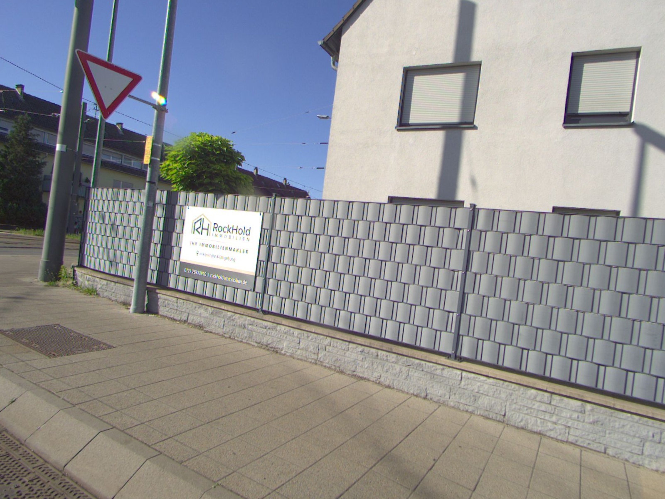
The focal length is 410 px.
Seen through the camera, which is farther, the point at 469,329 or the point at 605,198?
the point at 605,198

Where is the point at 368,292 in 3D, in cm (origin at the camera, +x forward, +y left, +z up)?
(449, -39, -45)

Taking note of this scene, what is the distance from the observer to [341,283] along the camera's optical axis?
15.4 ft

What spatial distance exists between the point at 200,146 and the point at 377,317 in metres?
6.12

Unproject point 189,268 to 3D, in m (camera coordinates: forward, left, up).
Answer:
(6.04, 2.06, -0.26)

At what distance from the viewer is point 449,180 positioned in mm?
8917

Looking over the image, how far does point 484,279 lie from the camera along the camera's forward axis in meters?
3.84

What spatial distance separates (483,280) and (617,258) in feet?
3.61

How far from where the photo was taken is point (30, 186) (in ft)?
105

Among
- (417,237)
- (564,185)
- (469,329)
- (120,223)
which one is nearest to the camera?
(469,329)

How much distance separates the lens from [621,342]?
3.22 meters

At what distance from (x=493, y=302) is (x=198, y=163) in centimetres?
676

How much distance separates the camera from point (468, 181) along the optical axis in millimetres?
8723

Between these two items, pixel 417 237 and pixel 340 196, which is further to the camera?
pixel 340 196

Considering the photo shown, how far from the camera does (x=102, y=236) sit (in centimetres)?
737

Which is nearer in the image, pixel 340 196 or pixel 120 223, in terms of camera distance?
pixel 120 223

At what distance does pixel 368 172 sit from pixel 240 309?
5.46 m

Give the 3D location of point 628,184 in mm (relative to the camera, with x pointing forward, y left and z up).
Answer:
(7347, -5476, 1166)

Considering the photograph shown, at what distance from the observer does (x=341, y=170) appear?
1026 centimetres

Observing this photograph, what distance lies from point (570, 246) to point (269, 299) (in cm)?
341

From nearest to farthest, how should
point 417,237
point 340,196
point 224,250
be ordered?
point 417,237, point 224,250, point 340,196

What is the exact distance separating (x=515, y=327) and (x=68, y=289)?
7517 millimetres

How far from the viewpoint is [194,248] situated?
6.04 metres
